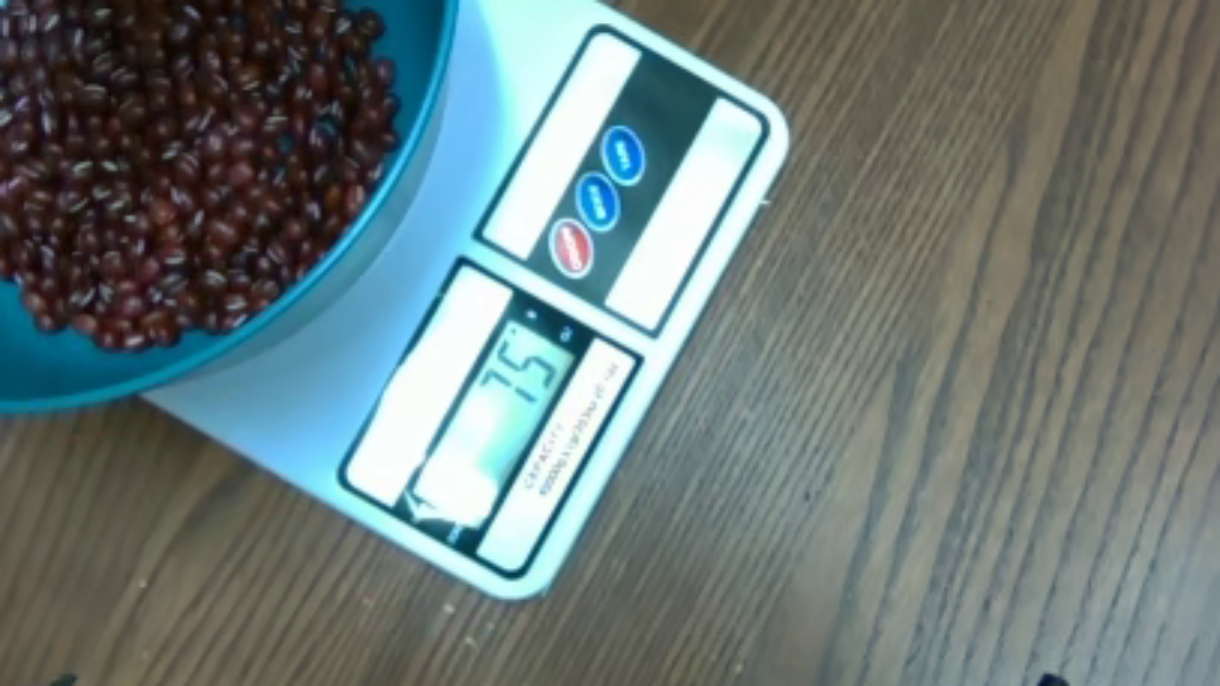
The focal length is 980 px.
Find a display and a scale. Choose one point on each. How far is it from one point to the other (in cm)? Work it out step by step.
Display: at (523, 372), depth ≈ 25.6 cm
Scale: at (442, 405), depth ≈ 25.5 cm
Offset across the image ≈ 2.3 cm
Depth offset = 25.6 − 25.5 = 0.1 cm
Straight-line distance = √(offset across the image² + depth offset²) = √(2.3² + 0.1²) = 2.3 cm
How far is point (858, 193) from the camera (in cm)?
27.4
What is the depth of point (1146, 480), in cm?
26.3
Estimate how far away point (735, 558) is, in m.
0.27
